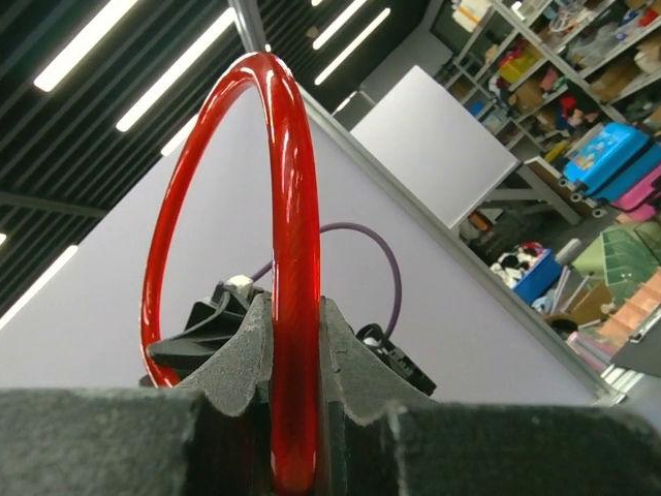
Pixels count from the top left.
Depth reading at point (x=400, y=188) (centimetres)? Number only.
85.1

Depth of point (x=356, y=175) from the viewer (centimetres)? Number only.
86.3

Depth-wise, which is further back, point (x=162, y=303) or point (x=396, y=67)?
point (x=396, y=67)

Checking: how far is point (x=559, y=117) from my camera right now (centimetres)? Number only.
514.3

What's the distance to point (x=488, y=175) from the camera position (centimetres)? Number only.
372.0

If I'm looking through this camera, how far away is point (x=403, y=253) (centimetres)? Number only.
86.0

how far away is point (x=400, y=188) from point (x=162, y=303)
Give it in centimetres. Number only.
51.0

